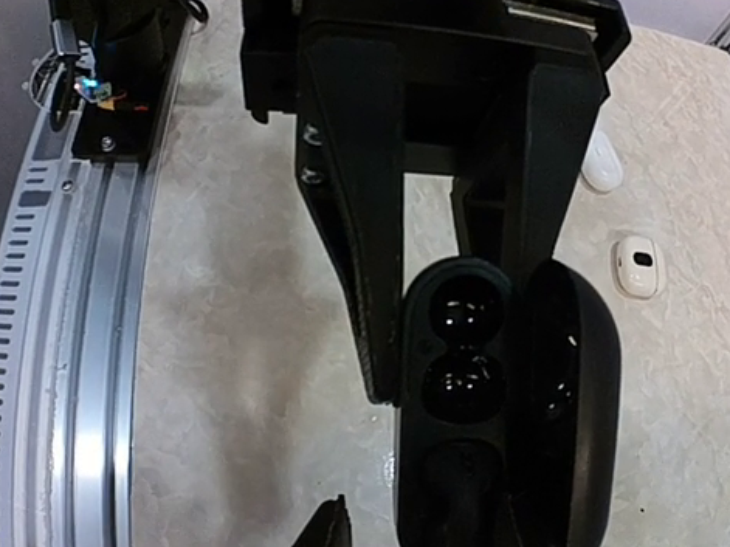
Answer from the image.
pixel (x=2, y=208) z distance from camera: 0.36 metres.
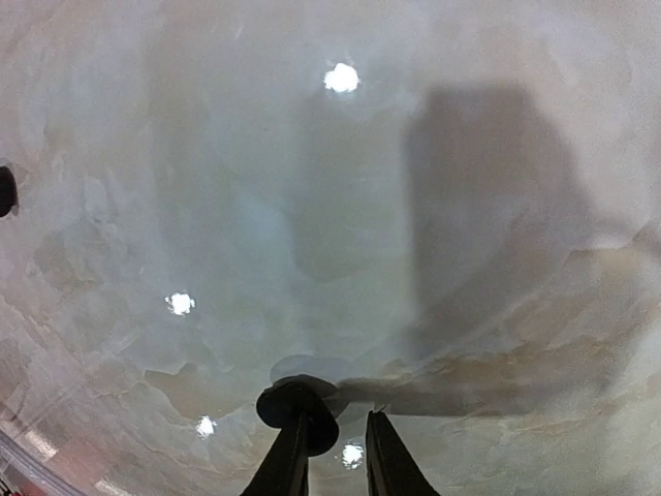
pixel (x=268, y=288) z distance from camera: 0.10 metres.
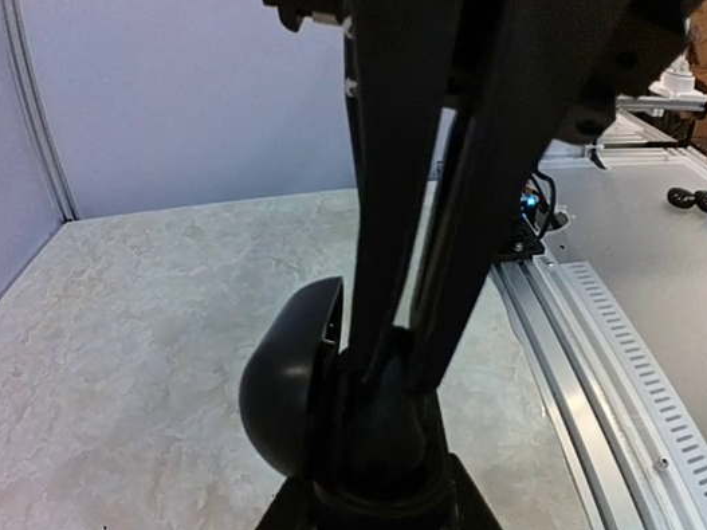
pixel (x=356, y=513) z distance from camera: 0.06 metres.
